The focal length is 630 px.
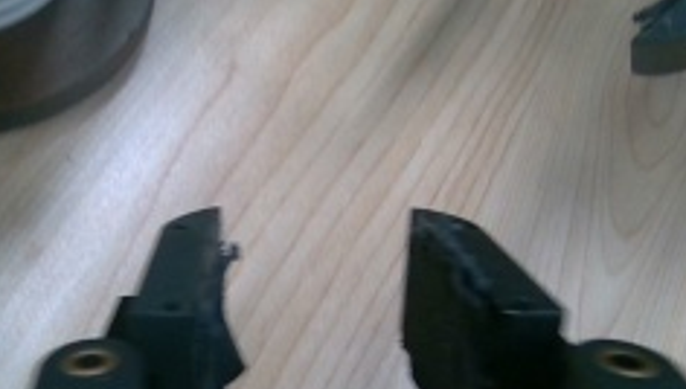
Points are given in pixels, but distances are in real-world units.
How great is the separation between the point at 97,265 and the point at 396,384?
80mm

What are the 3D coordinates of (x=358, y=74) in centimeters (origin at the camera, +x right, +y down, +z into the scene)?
(0.4, -3.6, 19.8)

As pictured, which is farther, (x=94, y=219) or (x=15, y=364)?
(x=94, y=219)

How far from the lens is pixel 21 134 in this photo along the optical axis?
14.9 cm

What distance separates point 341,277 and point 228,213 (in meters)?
0.034

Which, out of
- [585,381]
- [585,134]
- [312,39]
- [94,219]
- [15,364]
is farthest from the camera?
[585,134]

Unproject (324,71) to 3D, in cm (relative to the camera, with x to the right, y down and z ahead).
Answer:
(-0.6, -3.7, 19.4)

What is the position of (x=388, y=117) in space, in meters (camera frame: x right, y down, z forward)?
(0.013, -0.023, 0.196)

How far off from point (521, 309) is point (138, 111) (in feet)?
0.398

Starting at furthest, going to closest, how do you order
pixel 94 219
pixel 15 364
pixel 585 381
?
1. pixel 94 219
2. pixel 15 364
3. pixel 585 381

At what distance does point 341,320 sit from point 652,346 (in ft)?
0.326

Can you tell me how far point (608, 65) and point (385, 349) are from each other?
14.3cm

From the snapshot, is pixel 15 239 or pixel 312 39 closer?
pixel 15 239

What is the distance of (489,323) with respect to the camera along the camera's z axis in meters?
0.075

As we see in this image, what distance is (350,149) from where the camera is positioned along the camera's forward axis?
0.185m

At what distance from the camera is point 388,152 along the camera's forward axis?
0.190 metres

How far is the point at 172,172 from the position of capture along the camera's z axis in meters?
0.161

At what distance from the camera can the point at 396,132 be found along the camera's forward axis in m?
0.194

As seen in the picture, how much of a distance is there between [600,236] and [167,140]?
13.6 centimetres

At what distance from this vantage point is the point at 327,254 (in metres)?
0.168

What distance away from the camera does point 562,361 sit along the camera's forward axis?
0.242 feet

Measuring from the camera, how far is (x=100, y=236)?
0.479 ft

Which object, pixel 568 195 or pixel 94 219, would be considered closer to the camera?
pixel 94 219
